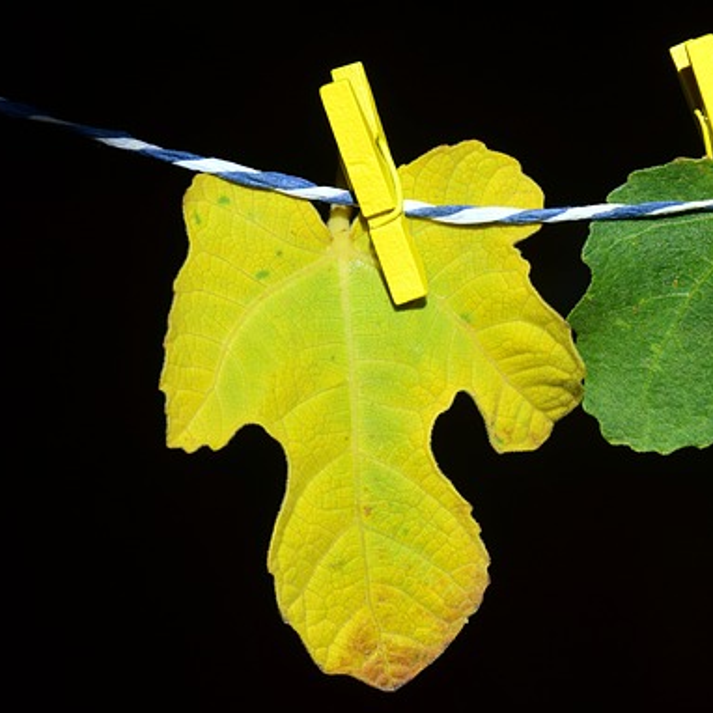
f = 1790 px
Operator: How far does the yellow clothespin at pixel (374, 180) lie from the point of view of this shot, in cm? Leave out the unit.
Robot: 25.1
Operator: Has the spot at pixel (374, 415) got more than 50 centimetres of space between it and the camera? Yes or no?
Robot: no
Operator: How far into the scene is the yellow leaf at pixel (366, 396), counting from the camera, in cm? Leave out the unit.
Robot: 26.7
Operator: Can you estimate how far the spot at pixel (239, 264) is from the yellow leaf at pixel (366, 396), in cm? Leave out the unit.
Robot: 2.7
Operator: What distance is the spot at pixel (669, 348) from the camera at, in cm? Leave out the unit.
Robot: 26.6
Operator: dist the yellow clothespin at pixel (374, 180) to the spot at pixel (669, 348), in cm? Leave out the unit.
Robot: 5.1
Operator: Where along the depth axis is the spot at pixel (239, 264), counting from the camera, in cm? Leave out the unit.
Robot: 26.1
